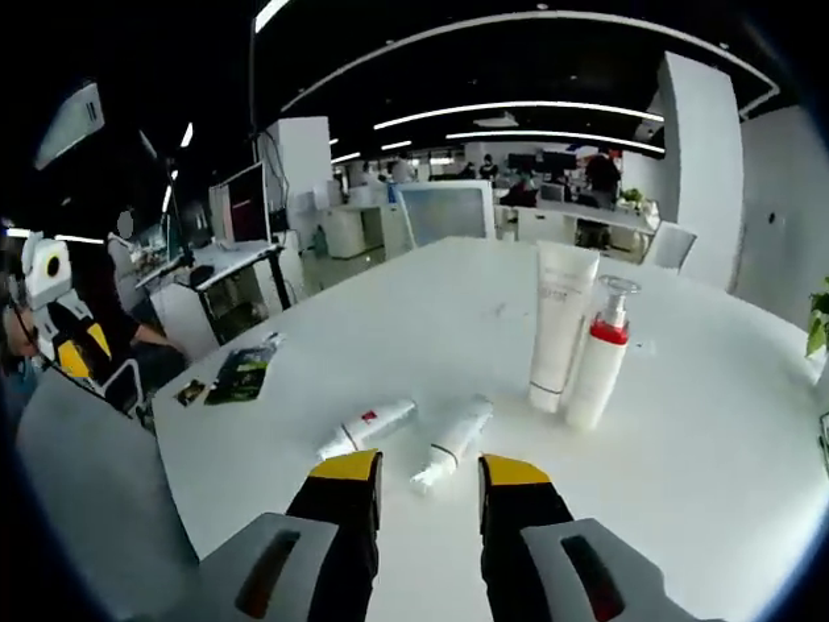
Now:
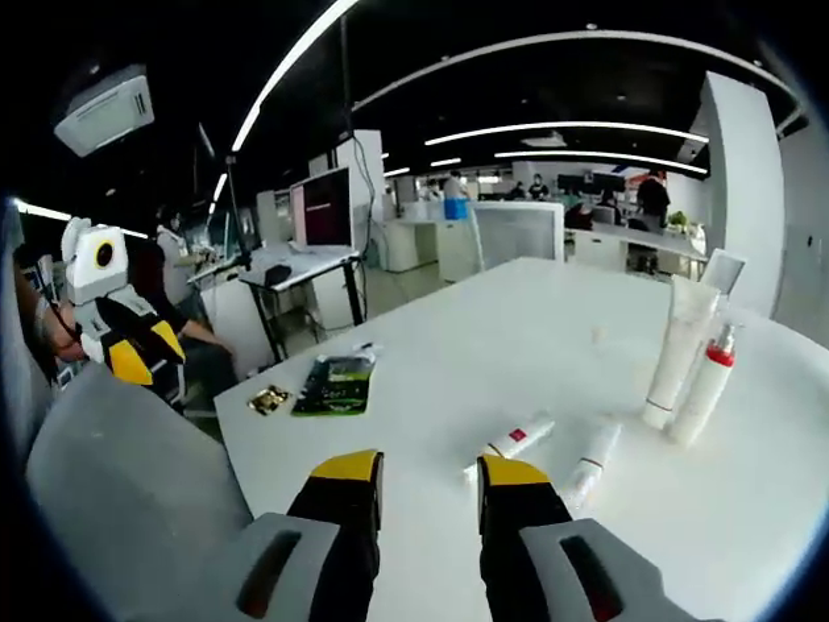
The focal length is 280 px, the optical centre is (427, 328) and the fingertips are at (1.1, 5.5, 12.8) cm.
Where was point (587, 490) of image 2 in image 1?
[433, 481]
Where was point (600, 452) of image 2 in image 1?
[456, 439]
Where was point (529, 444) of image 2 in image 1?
[381, 427]
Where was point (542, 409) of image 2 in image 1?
[408, 391]
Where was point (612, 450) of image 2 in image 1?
[473, 436]
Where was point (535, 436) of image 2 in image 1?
[389, 419]
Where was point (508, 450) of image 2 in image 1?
[357, 432]
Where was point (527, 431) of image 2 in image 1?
[380, 414]
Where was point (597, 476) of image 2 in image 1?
[448, 464]
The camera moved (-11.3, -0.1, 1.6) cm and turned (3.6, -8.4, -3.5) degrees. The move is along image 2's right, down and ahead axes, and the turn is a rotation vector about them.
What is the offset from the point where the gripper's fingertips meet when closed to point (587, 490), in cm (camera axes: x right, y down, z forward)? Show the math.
Same point in image 1: (433, 481)
Lens distortion: too large to triangulate
Depth: about 18.7 cm
Right of the camera: about 14.2 cm
Down from the camera: about 14.5 cm
Offset = (right, down, depth) - fingertips = (14.2, 14.5, 18.7) - (1.1, 5.5, 12.8) = (13.1, 9.0, 5.9) cm
Between the fingers? no
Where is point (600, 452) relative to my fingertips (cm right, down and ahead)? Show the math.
Same point in image 1: (456, 439)
Lens distortion: too large to triangulate
Depth: about 21.1 cm
Right of the camera: about 16.6 cm
Down from the camera: about 11.9 cm
Offset = (right, down, depth) - fingertips = (16.6, 11.9, 21.1) - (1.1, 5.5, 12.8) = (15.5, 6.4, 8.3) cm
Between the fingers? no
